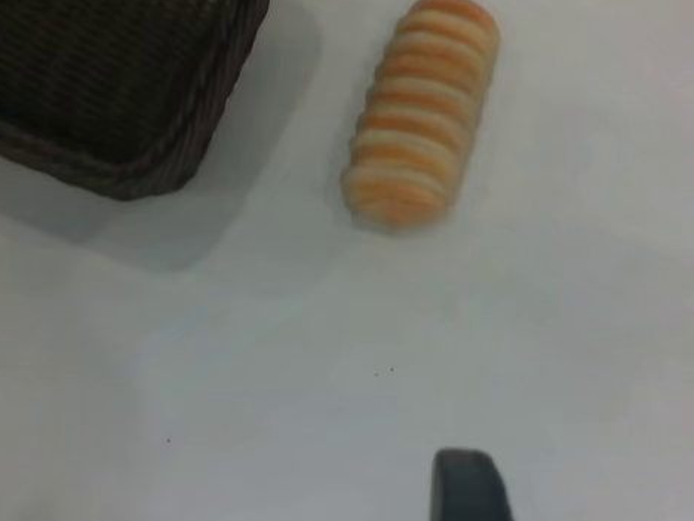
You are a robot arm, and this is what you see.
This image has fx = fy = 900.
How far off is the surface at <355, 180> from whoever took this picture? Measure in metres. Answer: It's 0.482 m away.
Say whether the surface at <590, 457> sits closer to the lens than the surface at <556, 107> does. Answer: Yep.
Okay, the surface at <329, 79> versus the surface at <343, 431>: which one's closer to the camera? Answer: Looks like the surface at <343, 431>.
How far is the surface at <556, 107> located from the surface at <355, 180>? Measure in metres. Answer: Around 0.140 m, point to point.
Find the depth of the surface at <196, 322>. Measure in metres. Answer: About 0.479 m from the camera.
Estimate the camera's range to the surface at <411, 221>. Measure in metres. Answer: Roughly 0.486 m.
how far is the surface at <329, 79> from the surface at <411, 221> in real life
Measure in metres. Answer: About 0.117 m.
